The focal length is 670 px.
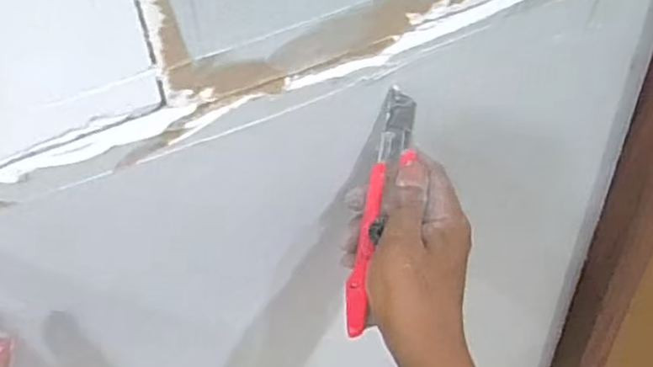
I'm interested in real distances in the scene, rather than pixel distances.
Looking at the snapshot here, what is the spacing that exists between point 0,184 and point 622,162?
1.795 ft

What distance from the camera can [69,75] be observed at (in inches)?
13.00

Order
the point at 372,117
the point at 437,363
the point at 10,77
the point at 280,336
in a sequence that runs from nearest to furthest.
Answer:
the point at 10,77 → the point at 437,363 → the point at 372,117 → the point at 280,336

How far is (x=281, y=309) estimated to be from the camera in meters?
0.529

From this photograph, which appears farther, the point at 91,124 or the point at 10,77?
the point at 91,124

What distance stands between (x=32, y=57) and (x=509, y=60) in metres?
0.323

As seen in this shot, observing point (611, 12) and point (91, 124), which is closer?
point (91, 124)

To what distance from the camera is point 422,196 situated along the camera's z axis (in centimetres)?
43.7

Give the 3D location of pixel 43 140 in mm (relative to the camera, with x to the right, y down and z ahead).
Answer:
(-145, -22, 344)

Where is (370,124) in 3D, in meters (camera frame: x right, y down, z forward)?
(0.030, -0.039, 0.453)

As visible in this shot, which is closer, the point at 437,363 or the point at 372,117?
the point at 437,363

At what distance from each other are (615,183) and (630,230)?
0.077m

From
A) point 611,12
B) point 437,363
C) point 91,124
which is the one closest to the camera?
point 91,124

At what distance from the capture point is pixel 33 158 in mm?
347

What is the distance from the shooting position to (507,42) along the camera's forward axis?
0.472m

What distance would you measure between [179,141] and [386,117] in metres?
0.139

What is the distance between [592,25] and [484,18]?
0.369 feet

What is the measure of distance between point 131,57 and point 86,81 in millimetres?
25

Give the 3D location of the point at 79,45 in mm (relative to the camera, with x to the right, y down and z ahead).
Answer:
(-119, -66, 323)

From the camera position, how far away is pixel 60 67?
326 mm

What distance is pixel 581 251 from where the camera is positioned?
0.732 metres

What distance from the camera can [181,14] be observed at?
0.336 metres

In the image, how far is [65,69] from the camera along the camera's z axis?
1.075ft
